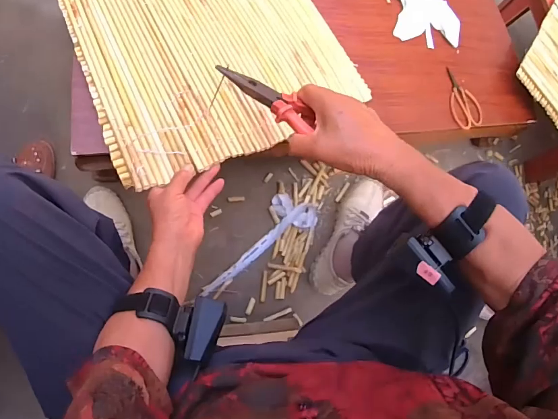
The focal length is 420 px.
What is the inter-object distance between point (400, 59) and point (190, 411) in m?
0.65

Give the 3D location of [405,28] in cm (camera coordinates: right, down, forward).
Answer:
(25.5, -32.9, 71.4)

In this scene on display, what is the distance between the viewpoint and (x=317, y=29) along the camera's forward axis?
2.102 feet

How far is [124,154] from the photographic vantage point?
19.86 inches

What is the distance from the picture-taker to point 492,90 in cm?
74.6

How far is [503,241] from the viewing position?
0.31 metres

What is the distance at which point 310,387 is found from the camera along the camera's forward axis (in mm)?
314

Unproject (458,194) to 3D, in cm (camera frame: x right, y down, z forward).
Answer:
(15.7, -0.8, 33.8)

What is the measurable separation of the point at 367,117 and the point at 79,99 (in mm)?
416

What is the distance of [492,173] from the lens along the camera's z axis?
0.44 metres

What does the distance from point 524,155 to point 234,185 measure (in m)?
0.79

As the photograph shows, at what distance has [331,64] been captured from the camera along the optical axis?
2.079 feet

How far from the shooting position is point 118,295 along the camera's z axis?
0.40 metres

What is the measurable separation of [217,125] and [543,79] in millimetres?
674

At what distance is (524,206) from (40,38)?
923mm

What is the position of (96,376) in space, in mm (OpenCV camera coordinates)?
(-145, 147, 308)

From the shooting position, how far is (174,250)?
44.2 centimetres
